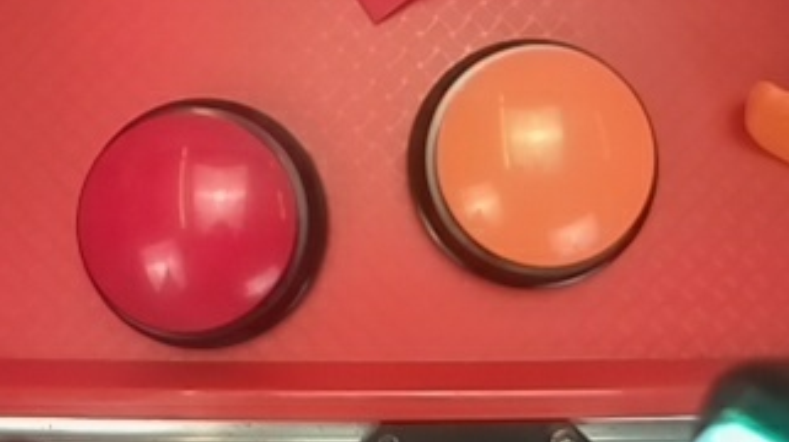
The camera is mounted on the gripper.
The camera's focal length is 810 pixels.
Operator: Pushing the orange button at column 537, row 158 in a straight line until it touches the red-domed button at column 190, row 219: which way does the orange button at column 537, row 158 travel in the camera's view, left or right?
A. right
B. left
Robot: B
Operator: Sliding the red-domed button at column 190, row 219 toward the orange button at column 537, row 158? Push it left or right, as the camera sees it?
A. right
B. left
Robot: A
